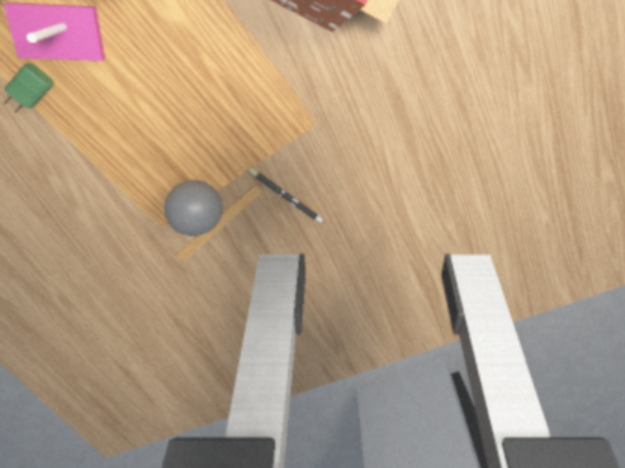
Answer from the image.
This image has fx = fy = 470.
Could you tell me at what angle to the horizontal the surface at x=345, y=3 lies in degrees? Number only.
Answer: 70
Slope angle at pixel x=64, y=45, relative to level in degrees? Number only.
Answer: 0
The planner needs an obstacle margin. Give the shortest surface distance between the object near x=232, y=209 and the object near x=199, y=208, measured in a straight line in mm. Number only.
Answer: 15
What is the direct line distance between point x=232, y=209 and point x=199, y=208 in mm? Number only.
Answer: 71
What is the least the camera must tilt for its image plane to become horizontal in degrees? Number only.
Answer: 33
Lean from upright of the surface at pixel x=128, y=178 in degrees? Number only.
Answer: 90
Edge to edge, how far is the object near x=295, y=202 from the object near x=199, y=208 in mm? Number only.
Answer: 42
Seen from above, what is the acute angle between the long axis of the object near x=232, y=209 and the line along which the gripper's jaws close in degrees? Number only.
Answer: 42
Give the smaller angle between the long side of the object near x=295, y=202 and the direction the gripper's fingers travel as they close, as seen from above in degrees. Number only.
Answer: 42
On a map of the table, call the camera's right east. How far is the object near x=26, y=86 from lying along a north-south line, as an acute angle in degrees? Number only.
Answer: 47
